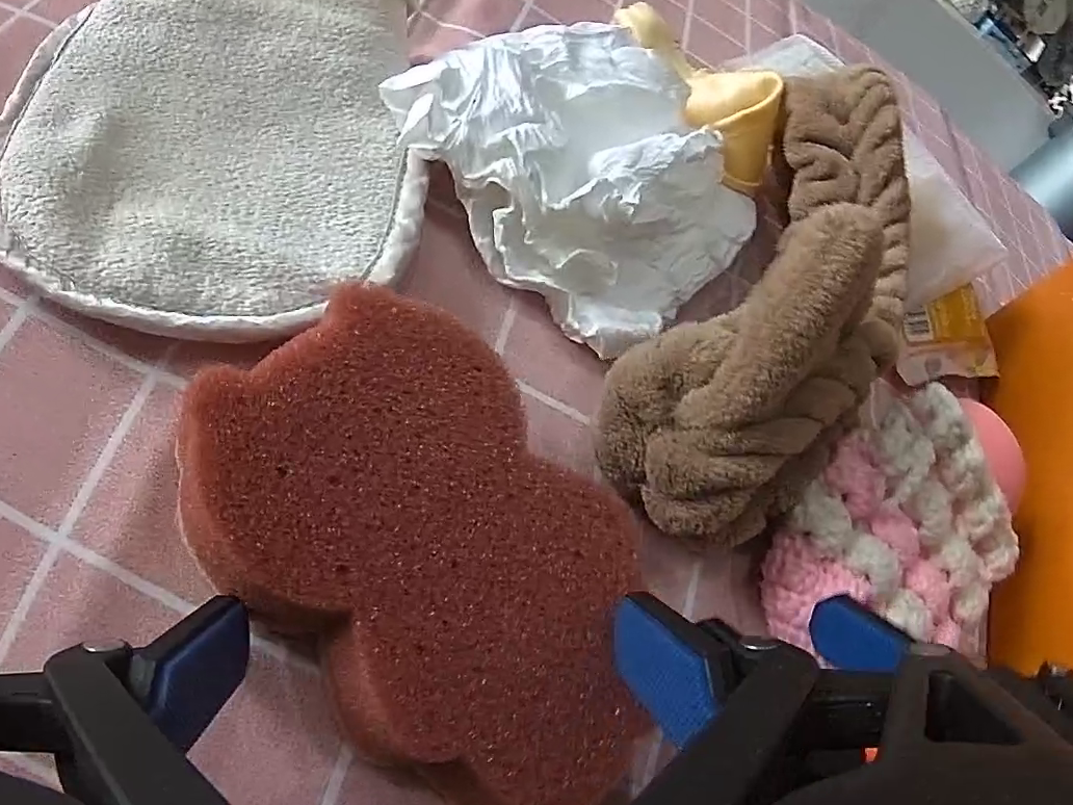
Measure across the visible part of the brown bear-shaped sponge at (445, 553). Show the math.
True size: about 6.7 cm
Opposite edges: (320, 658), (554, 462)
Size in pixels = sqrt((554 - 320)^2 + (658 - 462)^2) = 305 px
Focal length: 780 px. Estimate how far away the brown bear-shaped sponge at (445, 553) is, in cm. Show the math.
Depth = focal length * true size / size in pixels = 780 * 6.7 / 305 = 17.1 cm
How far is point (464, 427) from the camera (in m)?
0.17
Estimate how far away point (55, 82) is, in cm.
19.5
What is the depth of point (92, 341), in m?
0.17
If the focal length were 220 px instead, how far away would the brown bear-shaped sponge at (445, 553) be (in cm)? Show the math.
Depth = focal length * true size / size in pixels = 220 * 6.7 / 305 = 4.8 cm
